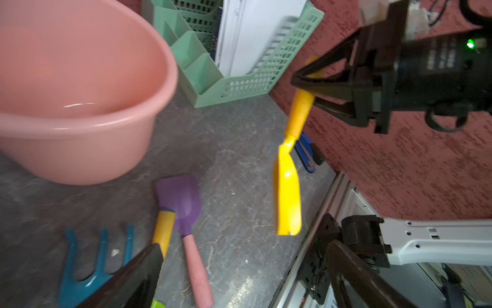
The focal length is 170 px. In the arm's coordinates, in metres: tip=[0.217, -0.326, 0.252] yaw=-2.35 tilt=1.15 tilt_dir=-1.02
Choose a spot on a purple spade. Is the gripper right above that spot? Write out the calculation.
Purple spade: at (181, 196)
Where the gripper would land: (172, 272)
Error right in the picture ≈ -0.012 m, after correcting for the viewing angle (in raw pixels, the point is right of the landing spot)
Error up in the picture ≈ 0.110 m
Picture right, in the arm's axes = (cos(yaw), sin(yaw)) = (cos(-2.35), sin(-2.35)) = (-0.703, -0.711)
Picture up, in the arm's axes = (-sin(yaw), cos(yaw)) = (0.711, -0.703)
Move = error right * picture right + error up * picture up = -0.012 * (-0.703, -0.711) + 0.110 * (0.711, -0.703) = (0.087, -0.069) m
Target = tip + move = (0.217, -0.326) + (0.087, -0.069) = (0.304, -0.395) m
Length of the move = sqrt(0.087^2 + (-0.069)^2) = 0.111 m
Lined up (within 0.02 m)? 0.111 >= 0.02, so no
